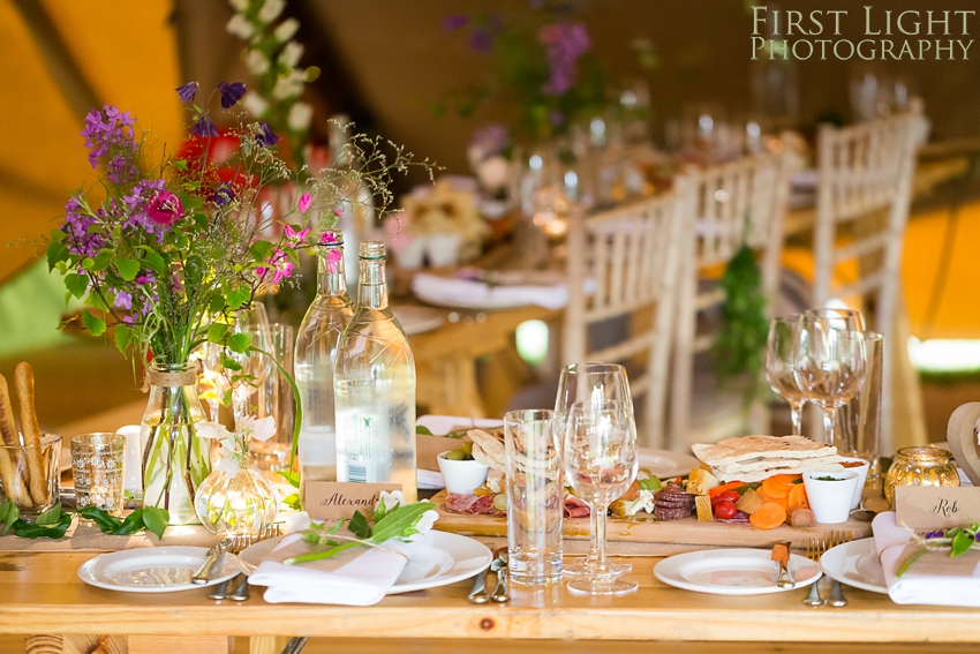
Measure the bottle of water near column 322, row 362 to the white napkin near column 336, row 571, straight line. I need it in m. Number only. 0.37
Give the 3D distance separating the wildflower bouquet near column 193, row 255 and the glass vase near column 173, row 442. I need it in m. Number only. 0.22
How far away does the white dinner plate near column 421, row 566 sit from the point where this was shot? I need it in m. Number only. 1.76
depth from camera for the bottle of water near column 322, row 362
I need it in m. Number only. 2.00
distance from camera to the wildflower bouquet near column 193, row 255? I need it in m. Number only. 1.85
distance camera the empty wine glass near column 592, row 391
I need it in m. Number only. 1.72
